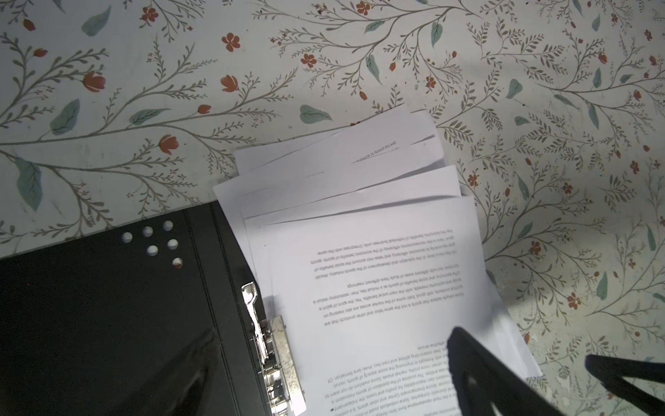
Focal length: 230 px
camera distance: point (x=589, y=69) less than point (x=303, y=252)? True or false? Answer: False
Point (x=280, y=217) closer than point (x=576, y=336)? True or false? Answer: True
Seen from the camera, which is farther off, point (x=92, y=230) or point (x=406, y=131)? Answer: point (x=406, y=131)
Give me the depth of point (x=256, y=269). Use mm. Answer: 203
